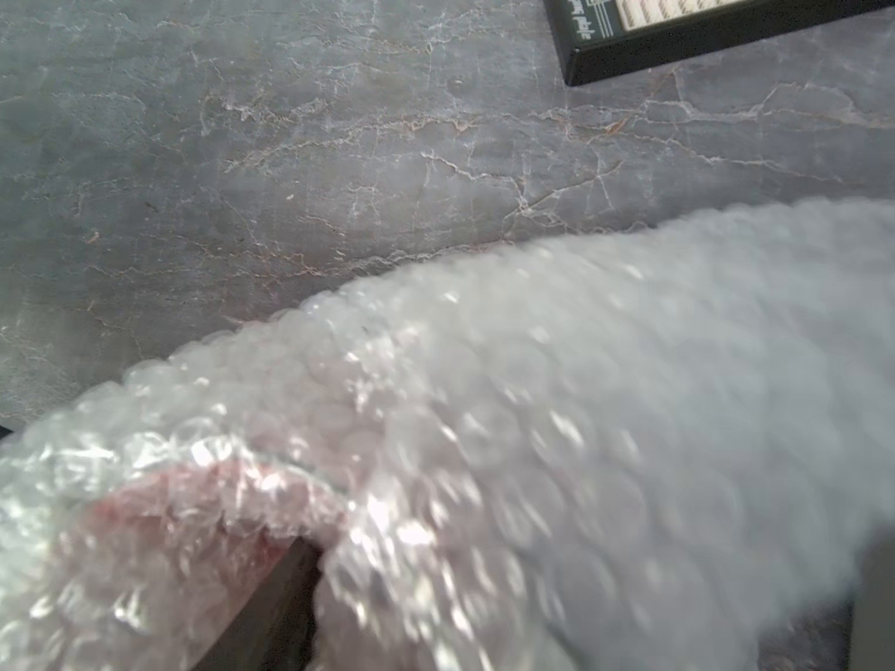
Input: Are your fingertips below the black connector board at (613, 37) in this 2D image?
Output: Yes
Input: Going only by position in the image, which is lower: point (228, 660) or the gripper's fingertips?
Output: Point (228, 660)
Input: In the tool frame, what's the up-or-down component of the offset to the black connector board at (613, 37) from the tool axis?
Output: Up: 12 cm
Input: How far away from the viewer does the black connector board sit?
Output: 17 cm
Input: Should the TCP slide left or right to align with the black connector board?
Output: Right
